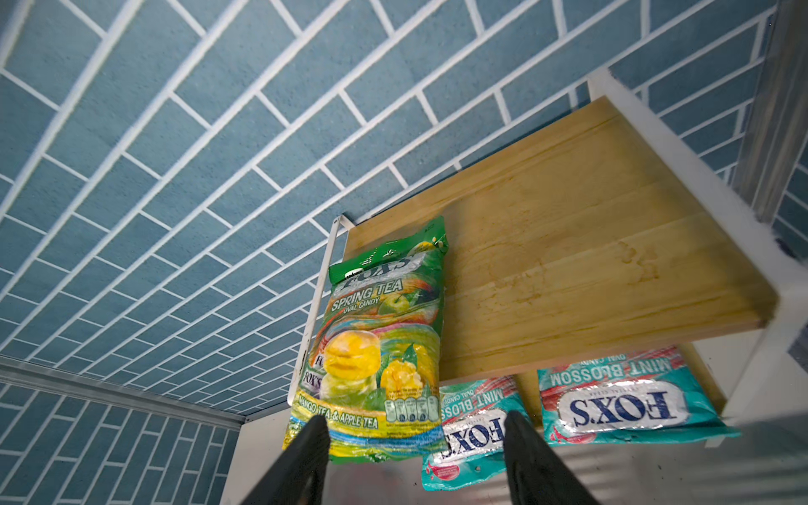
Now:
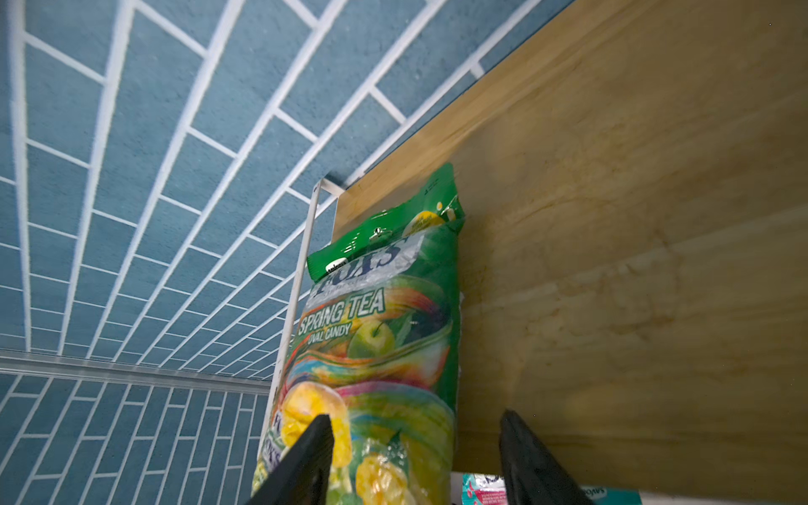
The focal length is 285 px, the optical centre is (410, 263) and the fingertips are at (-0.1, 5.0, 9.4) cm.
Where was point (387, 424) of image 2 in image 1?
[406, 342]
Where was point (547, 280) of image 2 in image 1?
[490, 281]
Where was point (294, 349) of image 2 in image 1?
[329, 320]
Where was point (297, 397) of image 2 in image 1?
[338, 342]
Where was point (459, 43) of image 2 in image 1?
[448, 149]
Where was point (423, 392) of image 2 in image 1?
[426, 326]
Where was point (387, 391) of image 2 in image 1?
[406, 327]
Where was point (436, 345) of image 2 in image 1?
[432, 306]
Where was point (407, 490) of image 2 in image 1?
[416, 372]
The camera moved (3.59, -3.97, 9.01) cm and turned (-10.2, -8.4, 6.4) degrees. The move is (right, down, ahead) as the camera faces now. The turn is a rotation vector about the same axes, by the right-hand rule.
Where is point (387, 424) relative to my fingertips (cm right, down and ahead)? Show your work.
Same point in image 1: (406, 342)
Lens distortion: small
Without the rotation = (406, 342) rotated by (10.2, 8.4, -6.4) degrees = (453, 288)
Parallax in y = 288 - 424 = -136 px
Pixels from centre = 288 - 263 = 25 px
Depth = (focal length * move down - pixels from centre * move ahead) / parallax = (285 * (-3.97) - 25 * 9.01) / (-136) = (-1131.45 - 225.25) / (-136) = -1356.7 / (-136) = 10.0 cm
Right of the camera ≈ -0.8 cm
Down from the camera ≈ 5.3 cm
From the fingertips = (right, down, depth) - fingertips = (-0.8, 5.3, 10.0) - (-0.1, 5.0, 9.4) = (-0.7, 0.3, 0.6) cm
If I closed now, would that point be between the fingertips? yes
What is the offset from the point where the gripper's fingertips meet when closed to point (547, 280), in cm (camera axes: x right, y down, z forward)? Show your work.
Same point in image 1: (490, 281)
Lens distortion: small
Without the rotation = (490, 281) rotated by (10.2, 8.4, -6.4) degrees = (537, 218)
Parallax in y = 218 - 280 = -62 px
Pixels from centre = 218 - 263 = -45 px
Depth = (focal length * move down - pixels from centre * move ahead) / parallax = (285 * (-3.97) - (-45) * 9.01) / (-62) = (-1131.45 - (-405.45)) / (-62) = -726 / (-62) = 11.7 cm
Right of the camera = (x - centre x) * depth / focal length = (547 - 410) * 11.7 / 285 = 5.6 cm
Down from the camera = (y - centre y) * depth / focal length = (280 - 263) * 11.7 / 285 = 0.7 cm
From the fingertips = (right, down, depth) - fingertips = (5.6, 0.7, 11.7) - (-0.1, 5.0, 9.4) = (5.7, -4.3, 2.3) cm
If I closed now, would that point be between the fingertips? no
